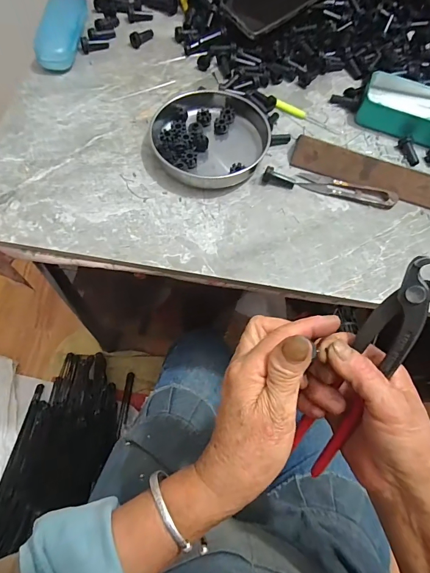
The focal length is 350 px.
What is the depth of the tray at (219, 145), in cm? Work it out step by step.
Endpoints: (147, 139), (271, 139)
True span ≈ 15.0 cm
Apparent span = 271 − 147 = 124 px
Depth = focal length × true span / apparent span = 350 × 15.0 / 124 = 42.3 cm
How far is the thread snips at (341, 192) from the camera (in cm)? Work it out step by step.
Endpoints: (297, 178), (397, 202)
True span ≈ 12.3 cm
Apparent span = √((397 − 297)² + (202 − 178)²) = 103 px
Depth = focal length × true span / apparent span = 350 × 12.3 / 103 = 41.8 cm
